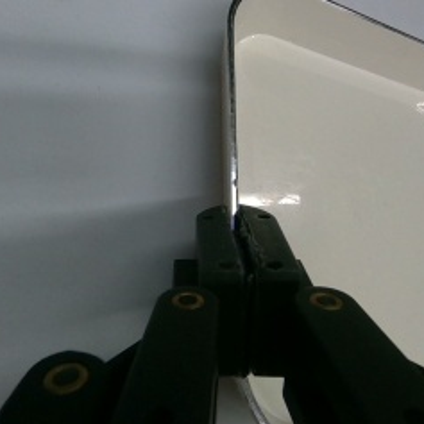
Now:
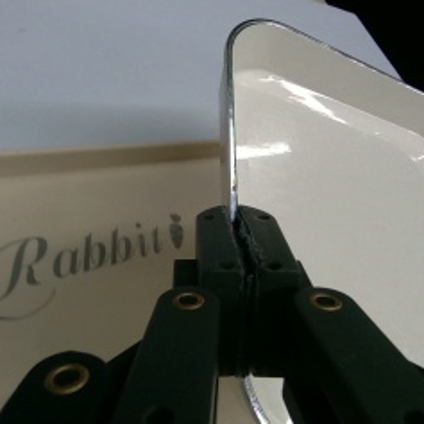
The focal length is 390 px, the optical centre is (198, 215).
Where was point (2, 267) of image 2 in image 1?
out of view
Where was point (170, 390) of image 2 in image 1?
on the gripper
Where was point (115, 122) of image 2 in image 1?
hidden
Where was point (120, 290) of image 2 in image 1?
out of view
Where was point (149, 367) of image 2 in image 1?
on the gripper
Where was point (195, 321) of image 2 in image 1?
on the gripper
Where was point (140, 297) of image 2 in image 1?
out of view
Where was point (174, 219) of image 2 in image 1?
out of view
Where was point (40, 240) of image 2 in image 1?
out of view
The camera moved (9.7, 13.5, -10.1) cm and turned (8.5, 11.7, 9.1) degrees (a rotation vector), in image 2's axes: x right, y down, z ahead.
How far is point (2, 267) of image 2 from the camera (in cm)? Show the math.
Same point in image 1: out of view, so can't triangulate
Depth ≈ 15.9 cm
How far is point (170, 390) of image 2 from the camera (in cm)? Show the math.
Same point in image 1: it moves with the camera, so can't triangulate
Depth ≈ 5.1 cm
